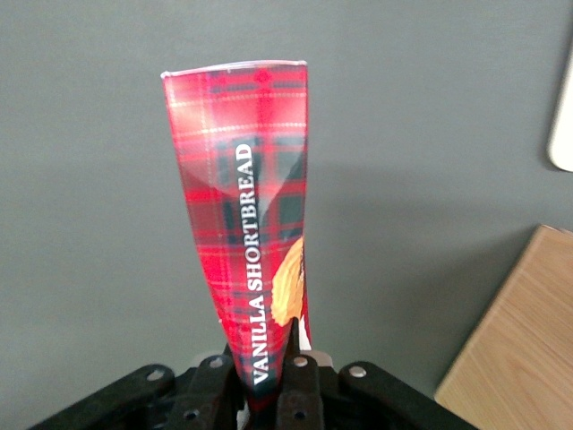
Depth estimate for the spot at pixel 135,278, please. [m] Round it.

0.55 m or so.

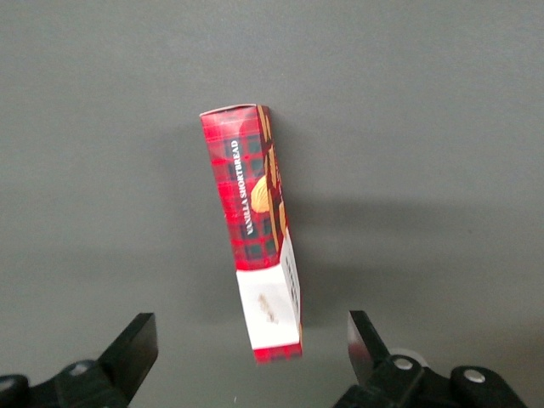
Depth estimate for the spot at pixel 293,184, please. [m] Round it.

0.34 m or so.

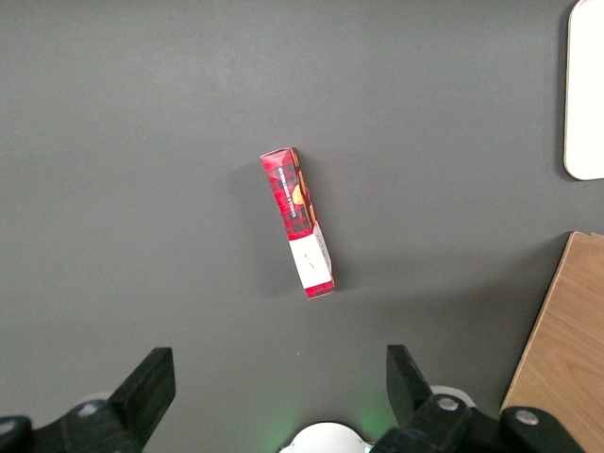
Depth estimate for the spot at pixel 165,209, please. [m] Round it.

0.60 m or so.

